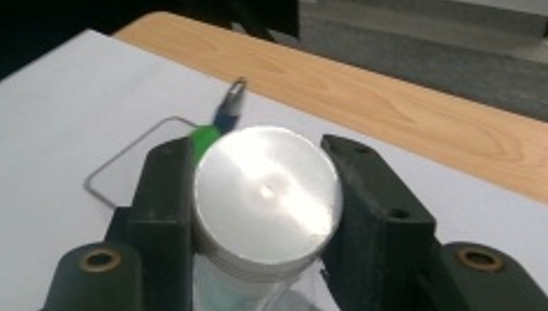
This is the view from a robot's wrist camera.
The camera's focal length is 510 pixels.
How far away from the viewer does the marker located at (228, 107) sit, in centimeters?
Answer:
The marker located at (228, 107) sits about 22.5 cm away.
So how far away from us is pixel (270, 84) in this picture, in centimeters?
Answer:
48.1 cm.
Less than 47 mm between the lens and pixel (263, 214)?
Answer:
No
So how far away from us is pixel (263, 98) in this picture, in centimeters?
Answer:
43.4 cm, roughly.
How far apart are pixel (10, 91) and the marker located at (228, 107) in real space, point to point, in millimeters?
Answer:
Straight line: 365 mm.
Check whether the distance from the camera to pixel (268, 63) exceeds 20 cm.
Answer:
Yes
